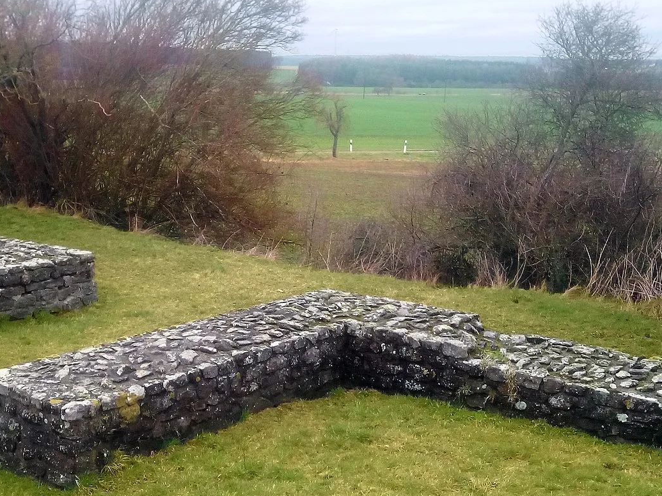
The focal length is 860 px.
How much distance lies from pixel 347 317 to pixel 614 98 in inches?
509

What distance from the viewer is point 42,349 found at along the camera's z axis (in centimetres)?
809

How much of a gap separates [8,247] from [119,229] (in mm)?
6191

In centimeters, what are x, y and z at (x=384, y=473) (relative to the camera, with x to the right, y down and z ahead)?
(34, 144, 550)

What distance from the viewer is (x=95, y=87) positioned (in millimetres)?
16231

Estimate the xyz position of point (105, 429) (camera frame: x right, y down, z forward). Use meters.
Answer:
(-1.43, 1.15, 5.31)

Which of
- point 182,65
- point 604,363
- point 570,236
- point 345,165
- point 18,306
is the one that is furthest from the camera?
point 345,165

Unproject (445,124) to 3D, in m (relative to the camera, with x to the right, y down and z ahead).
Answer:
(2.45, -2.66, 19.41)

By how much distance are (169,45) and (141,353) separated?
39.0 feet

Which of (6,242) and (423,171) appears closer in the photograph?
(6,242)

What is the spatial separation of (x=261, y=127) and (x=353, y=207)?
15.1 feet

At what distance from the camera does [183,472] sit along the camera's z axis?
17.8 ft

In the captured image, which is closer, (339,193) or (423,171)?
(423,171)

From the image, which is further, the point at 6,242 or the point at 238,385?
the point at 6,242

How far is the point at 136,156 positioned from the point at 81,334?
8513 millimetres

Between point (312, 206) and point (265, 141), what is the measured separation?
207 cm

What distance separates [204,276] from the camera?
11.8m

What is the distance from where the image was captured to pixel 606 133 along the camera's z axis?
17.0 meters

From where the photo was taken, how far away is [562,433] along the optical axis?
20.5 feet

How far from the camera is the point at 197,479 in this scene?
5335mm

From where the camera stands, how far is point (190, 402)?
19.4 feet

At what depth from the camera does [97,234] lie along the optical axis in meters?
14.3

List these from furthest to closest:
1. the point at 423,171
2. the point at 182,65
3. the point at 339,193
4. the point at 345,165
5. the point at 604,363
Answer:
the point at 345,165 > the point at 339,193 > the point at 423,171 > the point at 182,65 > the point at 604,363
